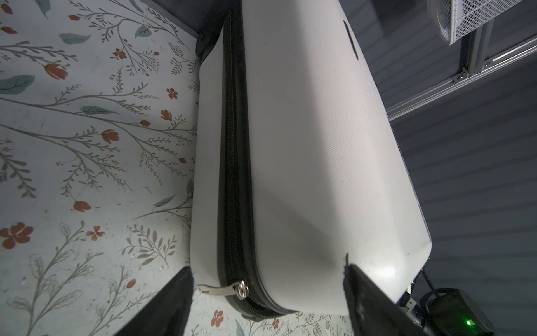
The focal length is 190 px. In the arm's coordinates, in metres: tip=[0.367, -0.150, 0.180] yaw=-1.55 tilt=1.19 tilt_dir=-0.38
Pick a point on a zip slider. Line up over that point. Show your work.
Zip slider: at (237, 288)
Spot straight below the gripper: (152, 287)
Error right in the image ≈ 0.025 m
Error up in the image ≈ -0.004 m
Image right, in the arm's axes = (cos(yaw), sin(yaw)) = (cos(-1.55), sin(-1.55)) = (0.021, -1.000)
Image up, in the arm's axes = (-sin(yaw), cos(yaw)) = (1.000, 0.021)
Move = error right × image right + error up × image up = 0.025 × (0.021, -1.000) + (-0.004) × (1.000, 0.021) = (-0.003, -0.025) m
Goal = tip + move = (0.367, -0.150) + (-0.003, -0.025) = (0.364, -0.175) m
Length of the move = √((-0.003)² + (-0.025)²) = 0.025 m
Already lined up (within 0.02 m)? 0.025 ≥ 0.02, so no
